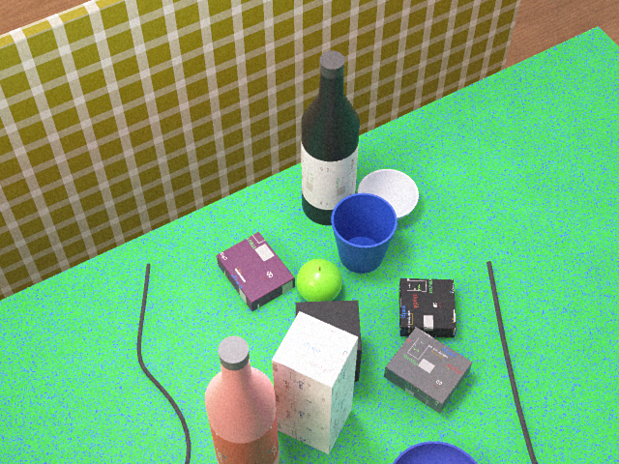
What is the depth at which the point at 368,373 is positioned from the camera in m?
1.302

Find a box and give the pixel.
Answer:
[427,369]

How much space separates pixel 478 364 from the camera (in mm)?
1309

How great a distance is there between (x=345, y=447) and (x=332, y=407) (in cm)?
14.0

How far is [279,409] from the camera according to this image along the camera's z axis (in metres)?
1.199

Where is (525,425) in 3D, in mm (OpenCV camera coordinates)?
(271, 243, 1256)

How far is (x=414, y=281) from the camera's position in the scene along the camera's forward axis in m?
1.347

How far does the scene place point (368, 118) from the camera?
186.8 centimetres

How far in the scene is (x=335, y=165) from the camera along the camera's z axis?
1.311 meters

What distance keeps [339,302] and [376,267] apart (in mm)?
144

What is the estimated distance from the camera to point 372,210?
1370mm

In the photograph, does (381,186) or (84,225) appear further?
(84,225)

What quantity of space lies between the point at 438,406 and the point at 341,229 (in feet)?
0.920

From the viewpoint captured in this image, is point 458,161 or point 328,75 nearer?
point 328,75

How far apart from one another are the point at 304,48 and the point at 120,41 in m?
0.339

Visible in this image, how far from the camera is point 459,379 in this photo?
4.148ft

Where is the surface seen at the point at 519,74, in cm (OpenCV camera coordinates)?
(33.4, -24.9, 158.7)

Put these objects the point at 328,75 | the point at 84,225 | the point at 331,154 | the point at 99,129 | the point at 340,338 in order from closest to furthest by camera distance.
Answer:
the point at 340,338 < the point at 328,75 < the point at 331,154 < the point at 99,129 < the point at 84,225
